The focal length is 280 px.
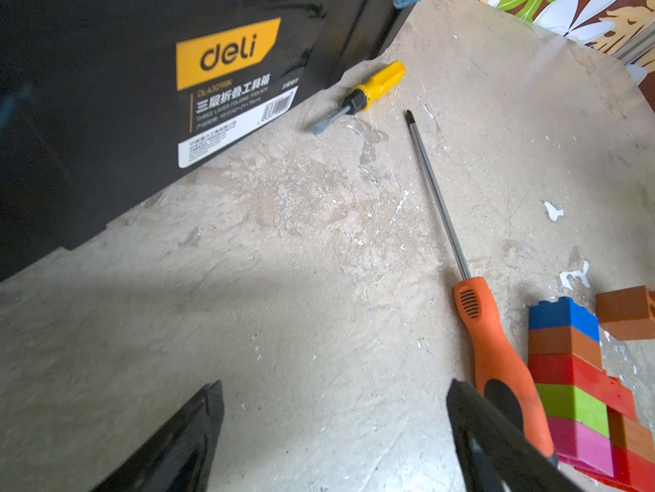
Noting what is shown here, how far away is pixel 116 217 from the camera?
0.143 metres

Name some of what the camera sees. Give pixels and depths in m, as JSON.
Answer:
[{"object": "orange-handled screwdriver", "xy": [500, 363], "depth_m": 0.167}]

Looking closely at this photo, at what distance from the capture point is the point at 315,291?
166 millimetres

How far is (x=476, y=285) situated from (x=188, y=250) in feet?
0.585

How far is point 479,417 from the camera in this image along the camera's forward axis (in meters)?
0.076

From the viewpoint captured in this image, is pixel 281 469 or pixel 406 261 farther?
pixel 406 261

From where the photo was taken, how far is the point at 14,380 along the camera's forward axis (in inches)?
4.45

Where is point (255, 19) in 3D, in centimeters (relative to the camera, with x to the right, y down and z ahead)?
(-2.7, -8.0, 10.6)

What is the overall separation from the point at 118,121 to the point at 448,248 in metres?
0.209

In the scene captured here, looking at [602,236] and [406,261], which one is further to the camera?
[602,236]

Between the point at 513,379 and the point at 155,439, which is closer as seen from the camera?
the point at 155,439

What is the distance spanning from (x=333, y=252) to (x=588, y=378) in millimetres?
189

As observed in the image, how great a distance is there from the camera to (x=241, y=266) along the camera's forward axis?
0.513ft

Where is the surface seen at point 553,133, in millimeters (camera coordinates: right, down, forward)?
(296, -138, 348)

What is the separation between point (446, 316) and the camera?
19.4 centimetres

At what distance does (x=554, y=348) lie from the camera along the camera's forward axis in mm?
194

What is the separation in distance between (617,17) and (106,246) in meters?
0.926

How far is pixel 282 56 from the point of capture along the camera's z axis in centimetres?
13.8
